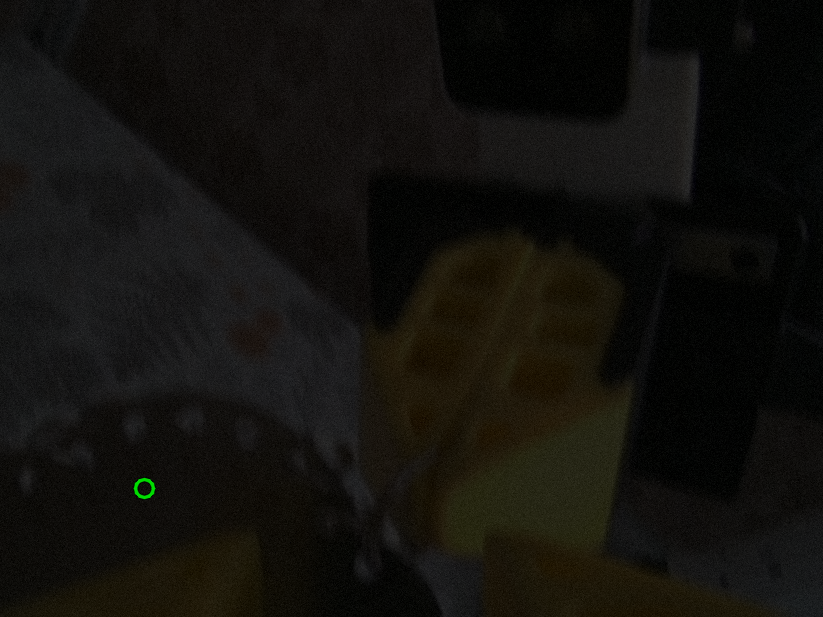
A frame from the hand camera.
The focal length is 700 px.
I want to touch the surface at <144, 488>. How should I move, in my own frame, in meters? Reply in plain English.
0.035 m left, 0.002 m up and 0.013 m forward to reach the surface at <144, 488>.

